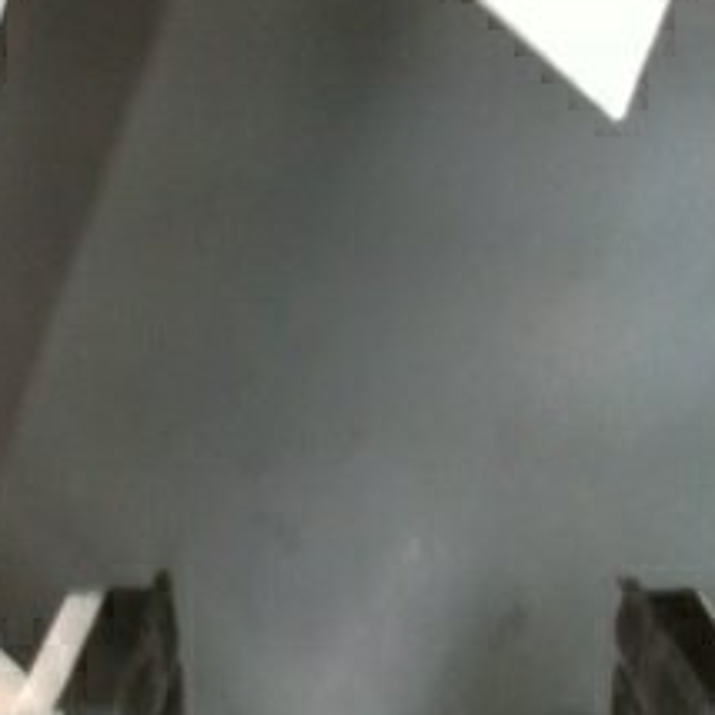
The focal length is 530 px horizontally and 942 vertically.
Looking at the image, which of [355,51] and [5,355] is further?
[5,355]

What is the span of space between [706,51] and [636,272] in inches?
1.44

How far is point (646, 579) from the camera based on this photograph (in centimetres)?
17.9

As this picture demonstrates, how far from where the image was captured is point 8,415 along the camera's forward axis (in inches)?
6.83

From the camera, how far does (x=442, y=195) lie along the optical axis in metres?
0.149

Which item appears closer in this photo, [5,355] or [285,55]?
[285,55]

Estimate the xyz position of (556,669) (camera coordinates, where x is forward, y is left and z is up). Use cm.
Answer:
(19.1, -7.1, -6.3)

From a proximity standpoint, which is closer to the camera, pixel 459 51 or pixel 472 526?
pixel 459 51

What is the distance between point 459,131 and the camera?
0.476ft

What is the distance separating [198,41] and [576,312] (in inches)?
4.56

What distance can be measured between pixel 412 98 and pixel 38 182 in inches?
4.27

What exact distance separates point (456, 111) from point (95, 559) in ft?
0.486

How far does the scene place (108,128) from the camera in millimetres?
149

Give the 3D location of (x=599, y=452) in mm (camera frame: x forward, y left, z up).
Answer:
(168, -77, -17)

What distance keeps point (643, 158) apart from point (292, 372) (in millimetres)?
106

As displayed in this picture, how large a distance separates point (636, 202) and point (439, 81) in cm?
5.9

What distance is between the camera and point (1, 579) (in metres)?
0.191

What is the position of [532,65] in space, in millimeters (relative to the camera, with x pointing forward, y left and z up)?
(140, -47, 44)

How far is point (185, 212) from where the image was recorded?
0.154 meters

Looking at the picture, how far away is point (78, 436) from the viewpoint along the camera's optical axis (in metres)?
0.174

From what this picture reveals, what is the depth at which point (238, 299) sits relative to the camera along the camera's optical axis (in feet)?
0.524
